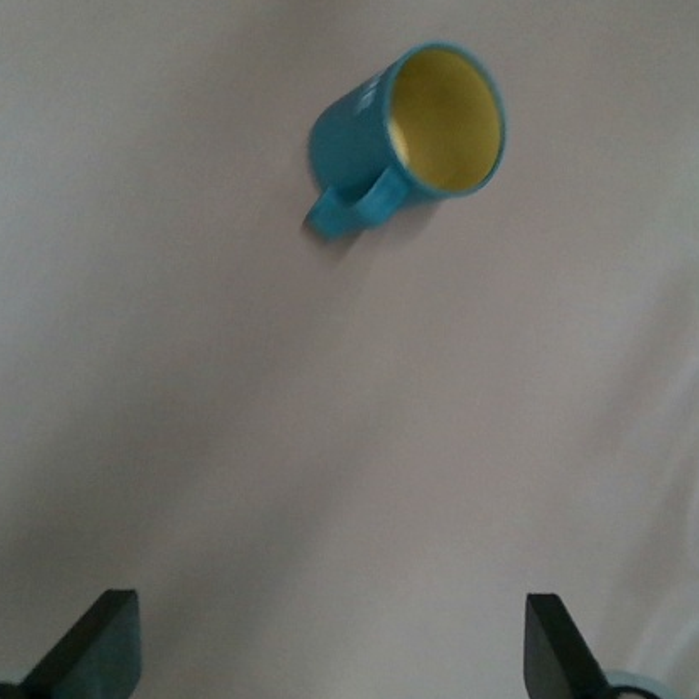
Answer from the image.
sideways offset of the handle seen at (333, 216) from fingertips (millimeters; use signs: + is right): -15
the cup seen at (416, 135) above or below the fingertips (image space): above
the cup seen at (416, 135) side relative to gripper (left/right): right
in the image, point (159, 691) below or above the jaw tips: below
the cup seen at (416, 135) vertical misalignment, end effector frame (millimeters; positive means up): 182
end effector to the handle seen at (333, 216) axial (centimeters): 23.4
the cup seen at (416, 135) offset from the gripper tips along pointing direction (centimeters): 27.3
